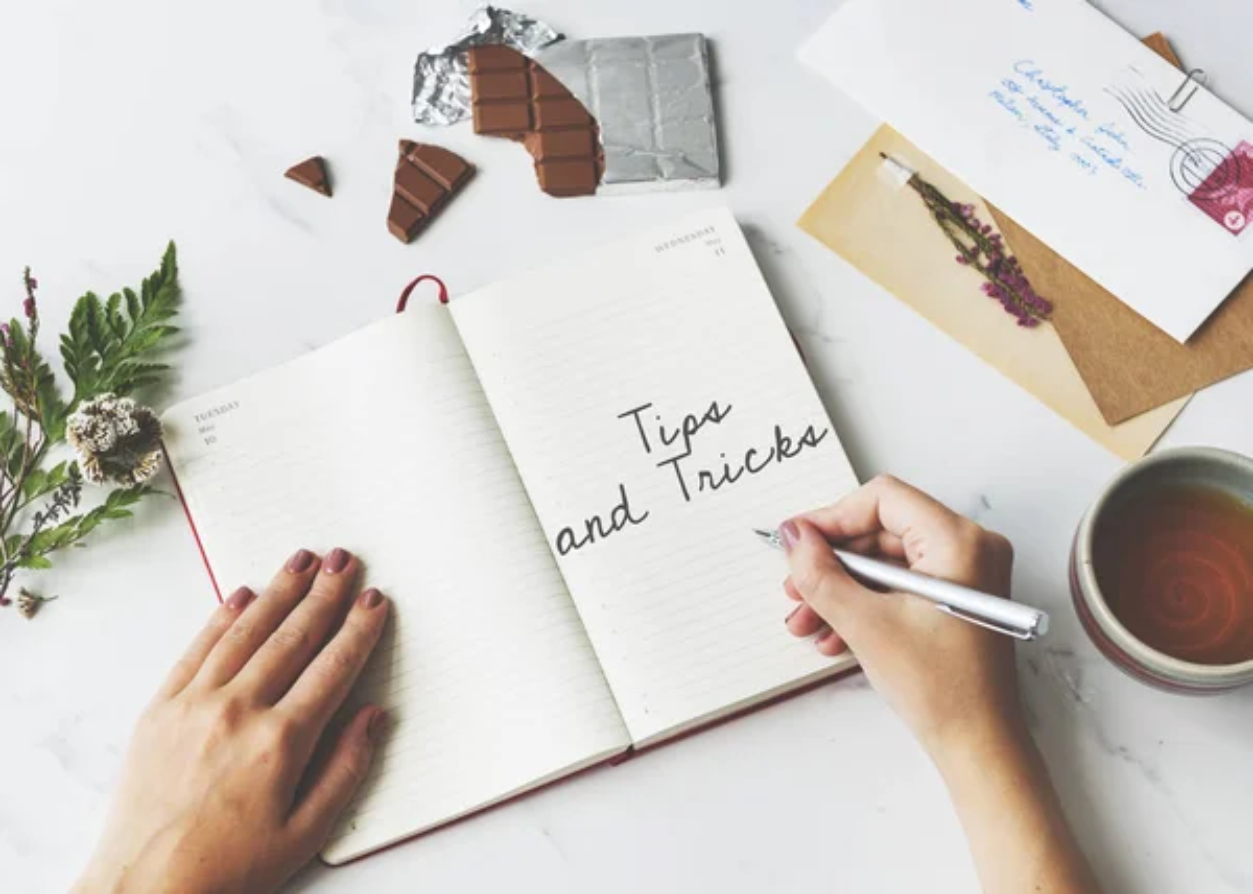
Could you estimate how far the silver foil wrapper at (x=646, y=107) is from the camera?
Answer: ~0.89 meters
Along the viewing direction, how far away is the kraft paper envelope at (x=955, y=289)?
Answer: ~0.88 meters
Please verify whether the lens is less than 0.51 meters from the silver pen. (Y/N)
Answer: N
